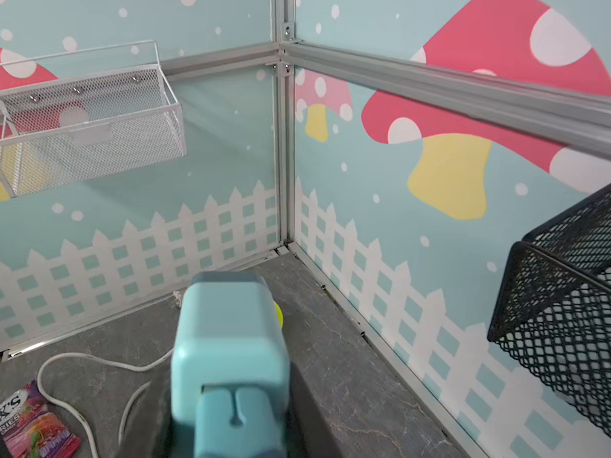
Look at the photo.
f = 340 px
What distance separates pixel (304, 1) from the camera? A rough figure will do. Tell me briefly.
The distance from the camera to pixel (304, 1) is 58 cm.
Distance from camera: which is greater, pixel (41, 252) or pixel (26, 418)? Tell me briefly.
Ranking pixel (41, 252) and pixel (26, 418) by depth, the farther comes out as pixel (41, 252).
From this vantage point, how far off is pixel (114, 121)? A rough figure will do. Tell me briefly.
The depth of pixel (114, 121) is 39 cm.
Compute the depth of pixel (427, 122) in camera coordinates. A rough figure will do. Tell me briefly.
In this image, the depth of pixel (427, 122) is roughly 47 cm.
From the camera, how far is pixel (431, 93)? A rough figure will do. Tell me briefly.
Relative to the camera, pixel (431, 93) sits at a depth of 40 cm.
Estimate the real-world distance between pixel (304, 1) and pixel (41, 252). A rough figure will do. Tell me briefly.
The distance of pixel (304, 1) from pixel (41, 252) is about 65 cm.
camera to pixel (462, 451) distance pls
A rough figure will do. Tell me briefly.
Pixel (462, 451) lies at roughly 55 cm from the camera.
